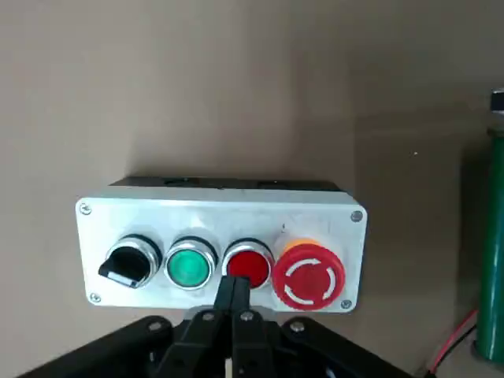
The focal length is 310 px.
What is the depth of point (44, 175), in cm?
23.8
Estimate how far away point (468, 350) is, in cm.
27.3
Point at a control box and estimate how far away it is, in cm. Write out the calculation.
Position in the image: (160, 239)
Opposite edges: (79, 240), (363, 248)
Size in pixels = √((363 − 79)² + (248 − 240)²) = 284 px
Actual size ≈ 16.8 cm
Distance = focal length × actual size ÷ size in pixels = 310 × 16.8 ÷ 284 = 18.3 cm
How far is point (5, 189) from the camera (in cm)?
24.1
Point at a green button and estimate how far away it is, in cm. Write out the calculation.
Position in the image: (187, 267)
Opposite edges: (168, 268), (209, 268)
Size in pixels = 209 − 168 = 41 px
Actual size ≈ 2.3 cm
Distance = focal length × actual size ÷ size in pixels = 310 × 2.3 ÷ 41 = 17.4 cm
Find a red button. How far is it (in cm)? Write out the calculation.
Position in the image: (309, 272)
Opposite edges: (272, 276), (344, 276)
Size in pixels = 344 − 272 = 72 px
Actual size ≈ 3.8 cm
Distance = focal length × actual size ÷ size in pixels = 310 × 3.8 ÷ 72 = 16.4 cm
